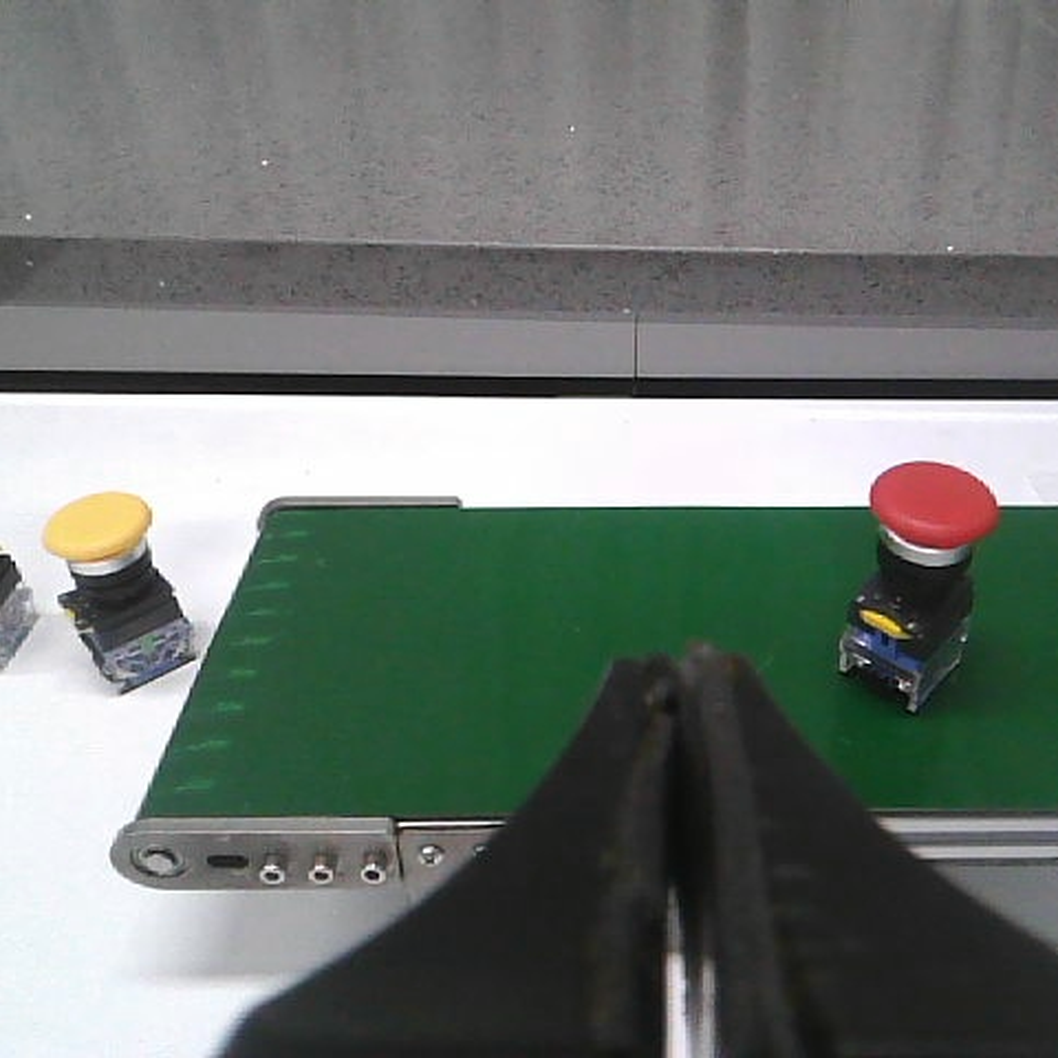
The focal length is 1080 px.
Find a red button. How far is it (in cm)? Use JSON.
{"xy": [935, 505], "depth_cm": 33.1}
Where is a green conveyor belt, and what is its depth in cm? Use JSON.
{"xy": [406, 662], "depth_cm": 37.0}
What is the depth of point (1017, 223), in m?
0.621
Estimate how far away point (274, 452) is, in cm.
58.3
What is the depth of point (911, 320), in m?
0.613
